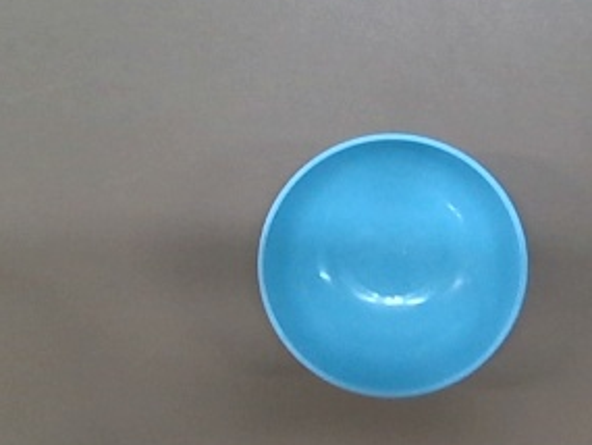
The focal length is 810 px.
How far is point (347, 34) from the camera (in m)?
0.43
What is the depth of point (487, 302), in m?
0.42
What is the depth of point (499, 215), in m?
0.41
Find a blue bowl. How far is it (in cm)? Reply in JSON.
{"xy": [391, 244], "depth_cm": 44.1}
